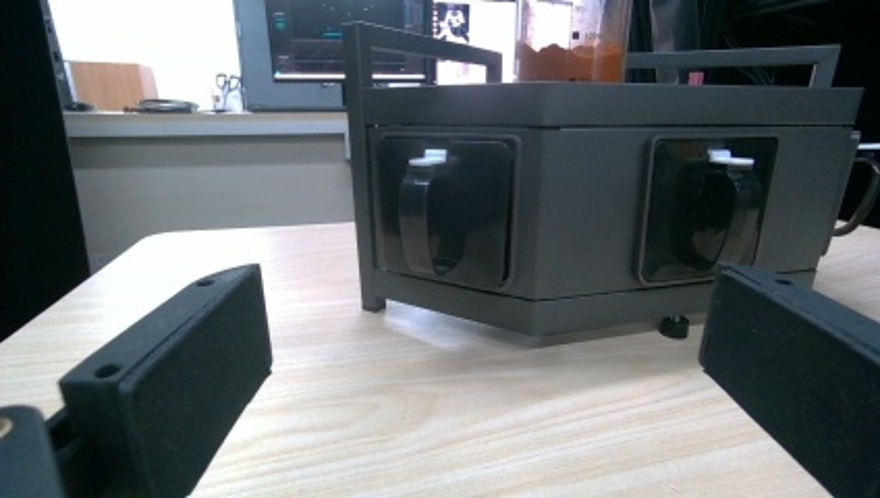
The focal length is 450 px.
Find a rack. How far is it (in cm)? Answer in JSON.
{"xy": [580, 208], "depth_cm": 22.5}
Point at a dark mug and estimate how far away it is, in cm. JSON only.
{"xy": [432, 212], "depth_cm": 22.0}
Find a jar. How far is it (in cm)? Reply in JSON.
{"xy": [571, 48], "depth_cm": 23.8}
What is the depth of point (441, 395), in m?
0.214
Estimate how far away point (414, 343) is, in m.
0.264
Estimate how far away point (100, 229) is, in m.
1.415
